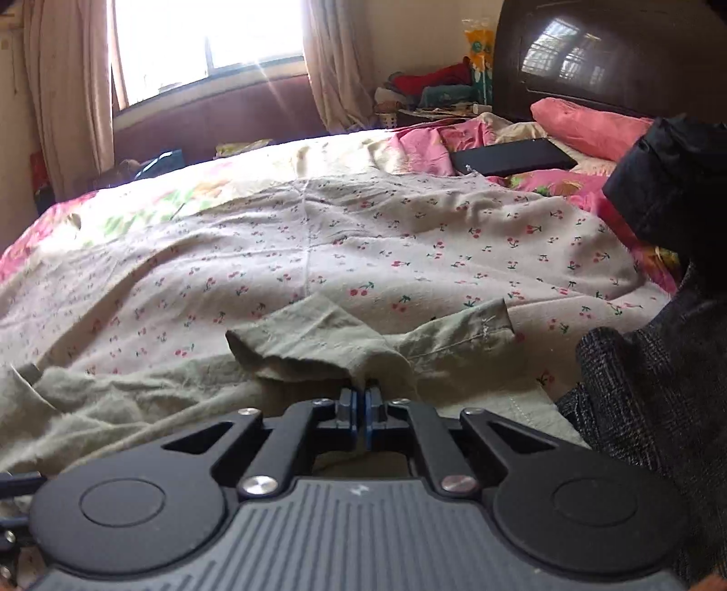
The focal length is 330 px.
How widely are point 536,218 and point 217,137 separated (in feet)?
6.416

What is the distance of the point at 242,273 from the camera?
30.3 cm

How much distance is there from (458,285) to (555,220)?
0.580 feet

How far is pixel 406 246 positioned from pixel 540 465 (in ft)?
1.023

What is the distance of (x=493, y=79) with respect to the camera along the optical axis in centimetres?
103.2

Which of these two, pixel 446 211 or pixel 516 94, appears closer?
pixel 446 211

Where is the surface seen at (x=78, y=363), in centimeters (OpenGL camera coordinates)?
(-27.9, -5.8, -25.1)

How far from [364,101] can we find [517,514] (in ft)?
6.837

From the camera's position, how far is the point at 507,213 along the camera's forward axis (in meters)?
0.348

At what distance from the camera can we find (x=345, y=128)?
5.735 ft

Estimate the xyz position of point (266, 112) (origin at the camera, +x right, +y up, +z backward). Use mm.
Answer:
(-527, 1130, -1712)

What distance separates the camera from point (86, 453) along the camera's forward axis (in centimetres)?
15.0

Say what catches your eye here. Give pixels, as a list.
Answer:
- pants (317, 345)

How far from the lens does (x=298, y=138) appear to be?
1.780 metres

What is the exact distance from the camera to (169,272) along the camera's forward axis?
33.8cm

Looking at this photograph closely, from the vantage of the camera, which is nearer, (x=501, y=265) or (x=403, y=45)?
(x=501, y=265)

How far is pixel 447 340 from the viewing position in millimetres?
201

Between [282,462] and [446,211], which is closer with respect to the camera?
[282,462]
